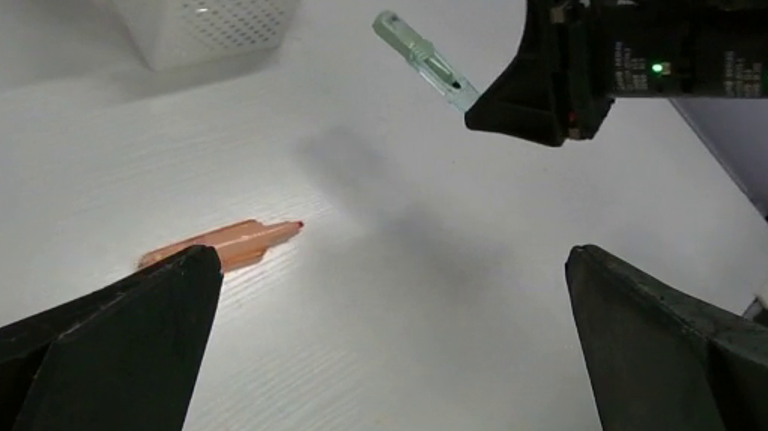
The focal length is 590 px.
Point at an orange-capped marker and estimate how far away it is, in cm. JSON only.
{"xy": [241, 244], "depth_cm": 39.7}
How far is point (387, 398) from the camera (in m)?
0.405
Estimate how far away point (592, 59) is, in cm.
33.8
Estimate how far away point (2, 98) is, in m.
0.384
